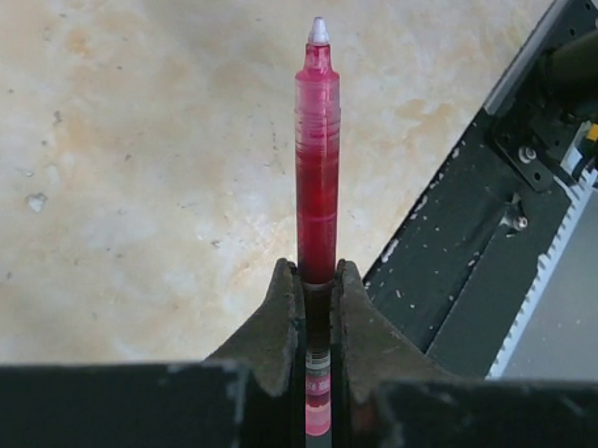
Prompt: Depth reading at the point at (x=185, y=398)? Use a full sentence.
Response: Along the camera's viewing axis, the point at (x=185, y=398) is 34 millimetres out.

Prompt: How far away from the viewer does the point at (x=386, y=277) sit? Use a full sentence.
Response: From the lens, the point at (x=386, y=277) is about 329 millimetres away.

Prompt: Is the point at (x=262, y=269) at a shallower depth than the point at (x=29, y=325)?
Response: No.

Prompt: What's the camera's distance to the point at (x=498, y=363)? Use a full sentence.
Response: Along the camera's viewing axis, the point at (x=498, y=363) is 359 millimetres out.

